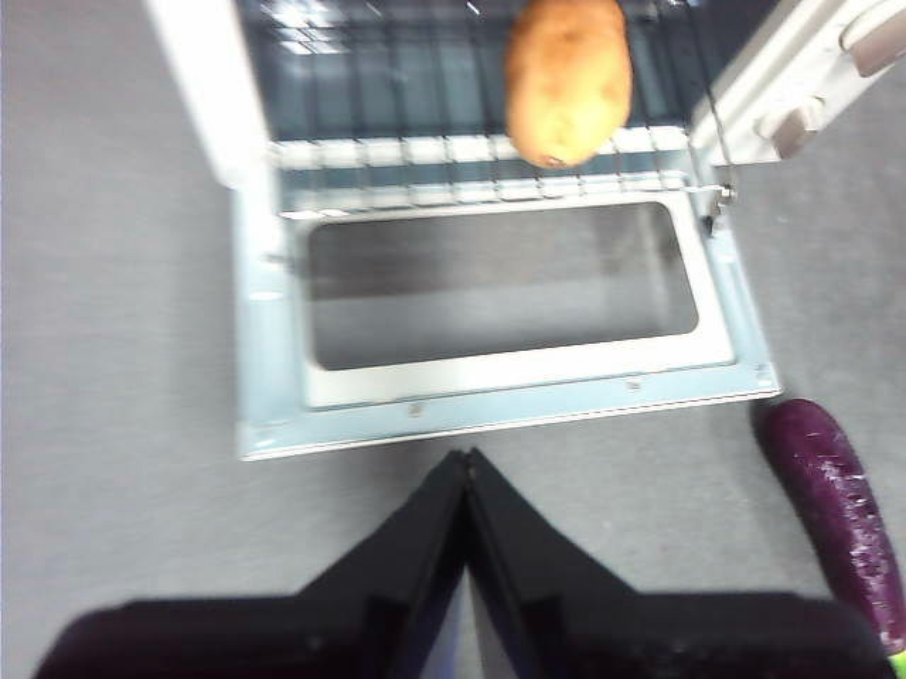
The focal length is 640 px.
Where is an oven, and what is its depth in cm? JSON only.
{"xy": [435, 286], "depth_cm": 40.5}
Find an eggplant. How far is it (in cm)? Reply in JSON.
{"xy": [810, 453], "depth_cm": 36.7}
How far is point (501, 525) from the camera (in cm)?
9.6
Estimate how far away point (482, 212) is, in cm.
42.5
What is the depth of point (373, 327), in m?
0.392
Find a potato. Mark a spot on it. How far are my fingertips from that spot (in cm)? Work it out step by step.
Where the fingertips would meet: pixel (468, 494), depth ≈ 12.3 cm
Potato: pixel (568, 53), depth ≈ 30.5 cm
Forward = object depth − fingertip depth = 30.5 − 12.3 = 18.2 cm
Right of the fingertips ≈ 4.8 cm
Down from the fingertips ≈ -16.6 cm
Distance = √(forward² + right² + down²) = √(18.2² + 4.8² + (-16.6)²) = 25.1 cm
